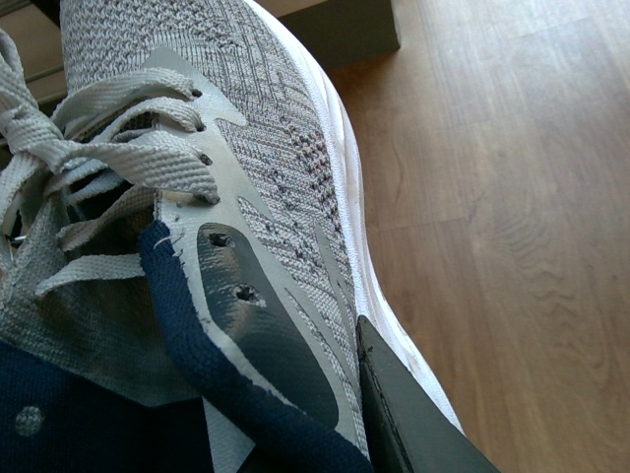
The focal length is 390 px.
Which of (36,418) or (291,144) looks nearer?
(36,418)

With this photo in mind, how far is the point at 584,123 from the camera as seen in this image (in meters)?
0.532

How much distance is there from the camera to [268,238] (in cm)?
7.6

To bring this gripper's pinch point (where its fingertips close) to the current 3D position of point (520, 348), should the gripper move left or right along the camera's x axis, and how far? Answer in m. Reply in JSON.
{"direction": "right", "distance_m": 0.237}

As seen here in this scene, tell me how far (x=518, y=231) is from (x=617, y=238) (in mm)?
109

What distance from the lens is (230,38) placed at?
0.119m

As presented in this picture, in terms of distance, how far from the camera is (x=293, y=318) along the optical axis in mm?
67

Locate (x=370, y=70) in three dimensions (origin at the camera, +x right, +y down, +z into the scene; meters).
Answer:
(0.096, -0.294, 0.672)

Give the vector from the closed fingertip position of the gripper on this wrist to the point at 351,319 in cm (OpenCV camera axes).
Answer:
(0.0, -0.5, -1.2)

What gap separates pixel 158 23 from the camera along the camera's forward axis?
0.121m

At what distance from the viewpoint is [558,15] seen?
59.2 centimetres

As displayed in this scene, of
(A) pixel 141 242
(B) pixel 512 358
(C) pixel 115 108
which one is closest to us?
(A) pixel 141 242

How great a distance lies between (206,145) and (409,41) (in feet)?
2.267

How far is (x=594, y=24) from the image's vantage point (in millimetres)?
569

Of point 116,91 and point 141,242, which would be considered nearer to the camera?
point 141,242

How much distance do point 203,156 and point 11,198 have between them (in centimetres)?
4.5

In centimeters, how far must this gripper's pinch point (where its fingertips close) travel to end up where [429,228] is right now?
47.7

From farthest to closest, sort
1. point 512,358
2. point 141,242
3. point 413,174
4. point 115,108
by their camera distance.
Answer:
point 413,174, point 512,358, point 115,108, point 141,242

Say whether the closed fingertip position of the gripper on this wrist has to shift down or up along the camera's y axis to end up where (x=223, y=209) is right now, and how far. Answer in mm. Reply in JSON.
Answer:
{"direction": "up", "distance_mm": 28}

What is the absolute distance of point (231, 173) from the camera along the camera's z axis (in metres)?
0.082

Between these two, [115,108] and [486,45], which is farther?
[486,45]

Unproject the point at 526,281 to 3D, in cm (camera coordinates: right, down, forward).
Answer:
(26.4, 5.0, 48.7)

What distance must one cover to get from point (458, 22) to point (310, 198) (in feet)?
2.274

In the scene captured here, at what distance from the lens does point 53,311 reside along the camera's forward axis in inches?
3.31

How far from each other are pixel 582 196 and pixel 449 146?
7.26 inches

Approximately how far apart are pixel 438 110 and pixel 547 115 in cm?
15.1

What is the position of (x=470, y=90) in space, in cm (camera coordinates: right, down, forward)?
(23.9, -23.3, 60.1)
